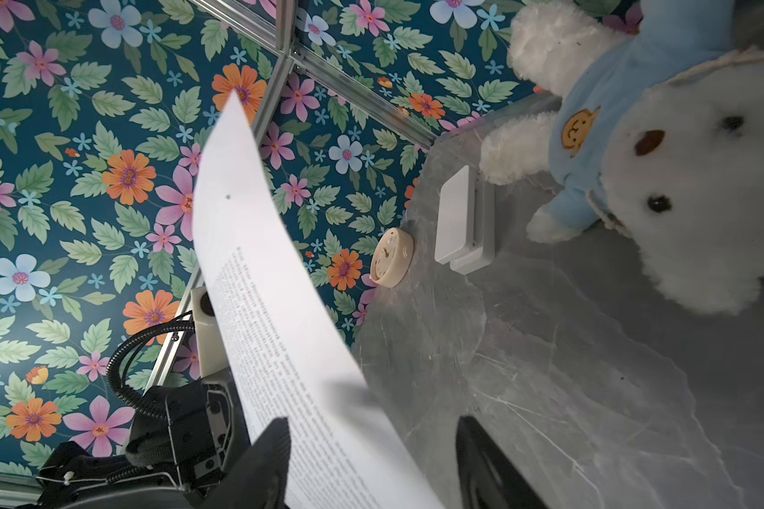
Operator: Would panning the wrist camera slightly left bring the teddy bear at (656, 146) nearer the image centre?
Robot: no
Operator: If you ran np.fliplr on the photo, which side would the teddy bear at (656, 146) appear on, right or left?
Robot: left
